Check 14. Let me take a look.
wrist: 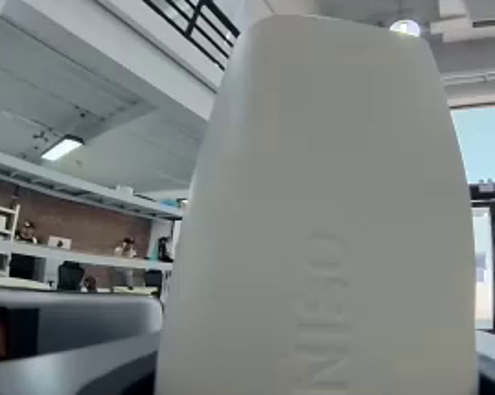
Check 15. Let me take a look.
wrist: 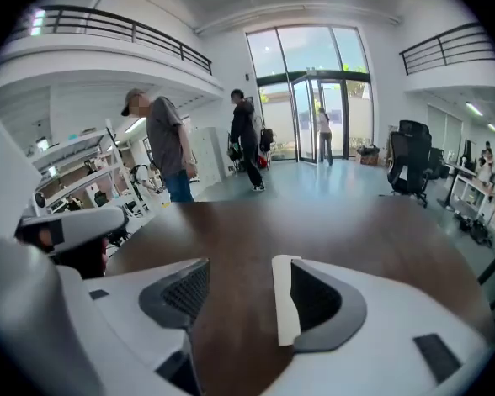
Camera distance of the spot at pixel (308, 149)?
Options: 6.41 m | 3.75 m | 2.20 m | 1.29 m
3.75 m
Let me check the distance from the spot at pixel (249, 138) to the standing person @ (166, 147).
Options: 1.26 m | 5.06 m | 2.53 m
1.26 m
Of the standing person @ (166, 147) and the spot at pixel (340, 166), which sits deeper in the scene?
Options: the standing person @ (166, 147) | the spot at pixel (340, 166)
the spot at pixel (340, 166)
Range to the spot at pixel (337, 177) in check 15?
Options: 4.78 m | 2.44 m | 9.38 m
2.44 m
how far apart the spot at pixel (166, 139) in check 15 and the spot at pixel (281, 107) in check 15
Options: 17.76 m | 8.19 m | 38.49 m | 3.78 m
3.78 m
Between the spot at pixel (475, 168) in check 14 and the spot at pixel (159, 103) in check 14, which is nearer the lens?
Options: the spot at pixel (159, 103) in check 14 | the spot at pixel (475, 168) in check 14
the spot at pixel (159, 103) in check 14
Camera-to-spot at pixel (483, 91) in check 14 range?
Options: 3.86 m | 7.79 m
3.86 m
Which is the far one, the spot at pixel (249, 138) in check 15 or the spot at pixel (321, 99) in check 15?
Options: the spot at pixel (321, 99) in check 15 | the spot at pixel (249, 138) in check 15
the spot at pixel (321, 99) in check 15
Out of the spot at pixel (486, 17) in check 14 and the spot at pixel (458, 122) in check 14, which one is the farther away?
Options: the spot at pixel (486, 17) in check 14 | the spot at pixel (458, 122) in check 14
the spot at pixel (458, 122) in check 14
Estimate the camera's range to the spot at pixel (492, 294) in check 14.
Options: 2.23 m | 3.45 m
3.45 m
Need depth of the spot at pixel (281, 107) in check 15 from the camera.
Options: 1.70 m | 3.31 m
3.31 m
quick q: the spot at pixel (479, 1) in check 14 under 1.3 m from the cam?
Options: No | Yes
No
